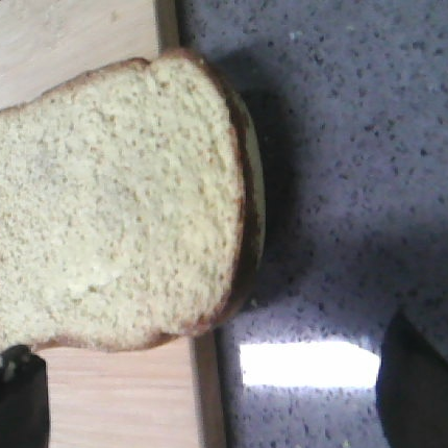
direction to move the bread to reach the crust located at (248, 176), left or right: right
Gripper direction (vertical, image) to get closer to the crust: up.
